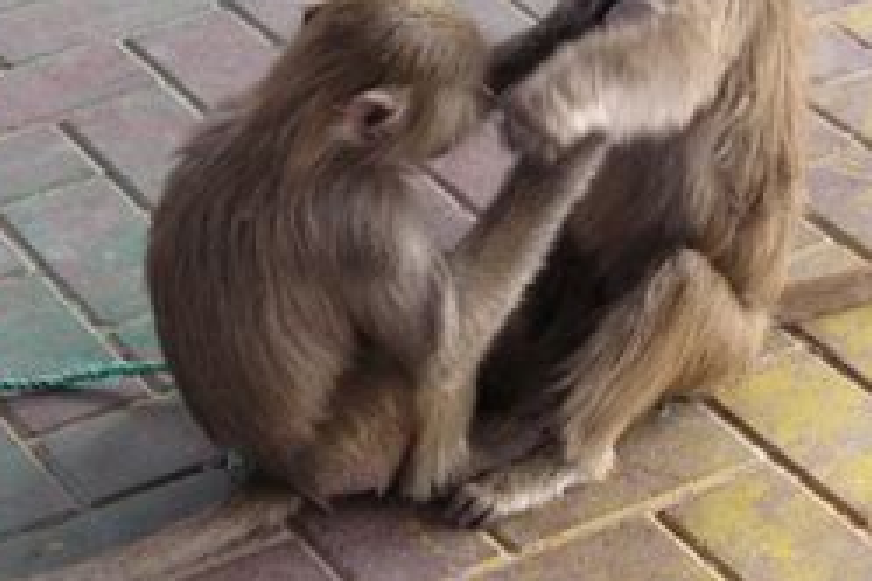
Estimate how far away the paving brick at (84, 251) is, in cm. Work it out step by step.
Edge pixels: (26, 198), (149, 319)
Actual size ≈ 33.7 cm
Size in pixels = √((149 - 26)² + (319 - 198)²) = 173 px
Focal length ≈ 2630 px
Depth = focal length × actual size / size in pixels = 2630 × 33.7 / 173 = 512.3 cm
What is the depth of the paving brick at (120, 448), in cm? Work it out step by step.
Edge pixels: (51, 470), (197, 426)
Actual size ≈ 26.8 cm
Size in pixels = √((197 - 51)² + (470 - 426)²) = 152 px
Depth = focal length × actual size / size in pixels = 2630 × 26.8 / 152 = 463.7 cm
